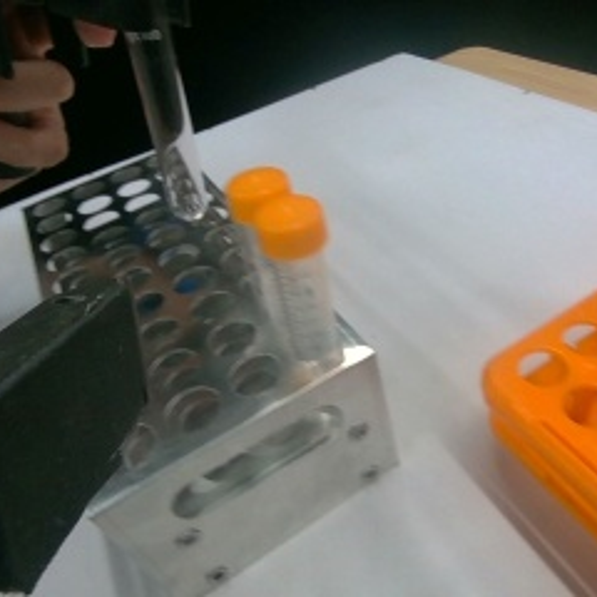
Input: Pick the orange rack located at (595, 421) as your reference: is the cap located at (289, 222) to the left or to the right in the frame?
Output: left
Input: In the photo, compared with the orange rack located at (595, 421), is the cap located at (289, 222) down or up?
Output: up
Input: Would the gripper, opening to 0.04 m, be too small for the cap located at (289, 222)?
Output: nope
